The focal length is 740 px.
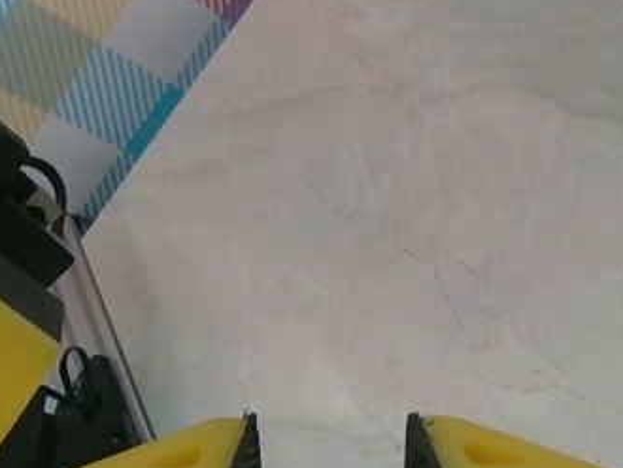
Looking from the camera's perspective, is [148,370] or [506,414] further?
[148,370]

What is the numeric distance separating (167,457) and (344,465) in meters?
0.36

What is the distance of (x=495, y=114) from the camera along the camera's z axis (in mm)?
442

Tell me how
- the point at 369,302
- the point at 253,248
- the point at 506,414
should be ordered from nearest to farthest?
the point at 506,414 < the point at 369,302 < the point at 253,248

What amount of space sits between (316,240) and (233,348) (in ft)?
0.32

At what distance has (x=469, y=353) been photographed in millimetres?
398

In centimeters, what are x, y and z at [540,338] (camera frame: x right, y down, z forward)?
(11.4, 5.2, 37.3)

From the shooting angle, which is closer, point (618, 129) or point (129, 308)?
point (618, 129)

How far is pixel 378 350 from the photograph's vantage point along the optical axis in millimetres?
441

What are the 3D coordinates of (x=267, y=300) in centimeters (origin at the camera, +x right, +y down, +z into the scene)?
(-3.1, 4.6, 52.1)

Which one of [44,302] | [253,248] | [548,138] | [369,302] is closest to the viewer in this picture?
[44,302]

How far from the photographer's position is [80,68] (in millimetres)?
711

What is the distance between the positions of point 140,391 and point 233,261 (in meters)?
0.13

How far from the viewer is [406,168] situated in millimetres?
476

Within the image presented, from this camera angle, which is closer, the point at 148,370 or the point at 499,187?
the point at 499,187

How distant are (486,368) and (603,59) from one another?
182 mm

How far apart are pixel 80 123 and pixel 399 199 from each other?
0.41m

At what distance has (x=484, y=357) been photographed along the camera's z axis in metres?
0.39

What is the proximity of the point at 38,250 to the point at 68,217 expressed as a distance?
2.071 feet

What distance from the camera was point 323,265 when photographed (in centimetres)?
49.7

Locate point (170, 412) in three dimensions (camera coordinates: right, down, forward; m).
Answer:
(-0.102, 0.128, 0.548)

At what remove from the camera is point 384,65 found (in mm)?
526

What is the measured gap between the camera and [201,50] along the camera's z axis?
75.8 cm
